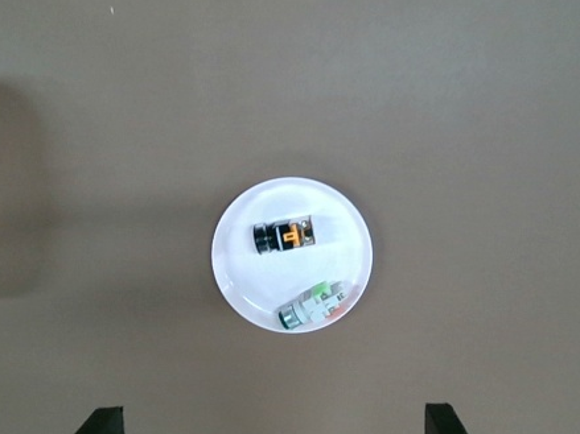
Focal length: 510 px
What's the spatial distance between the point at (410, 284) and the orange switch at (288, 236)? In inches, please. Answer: ~6.4 inches
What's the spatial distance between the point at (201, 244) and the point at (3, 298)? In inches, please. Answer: ~10.1 inches
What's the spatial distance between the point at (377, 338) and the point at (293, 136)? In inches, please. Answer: ~10.3 inches
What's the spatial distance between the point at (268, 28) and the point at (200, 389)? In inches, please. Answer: ~17.3 inches
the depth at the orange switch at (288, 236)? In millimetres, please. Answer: It's about 562 millimetres away.
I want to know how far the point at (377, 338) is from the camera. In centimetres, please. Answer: Looks like 61.8 centimetres.
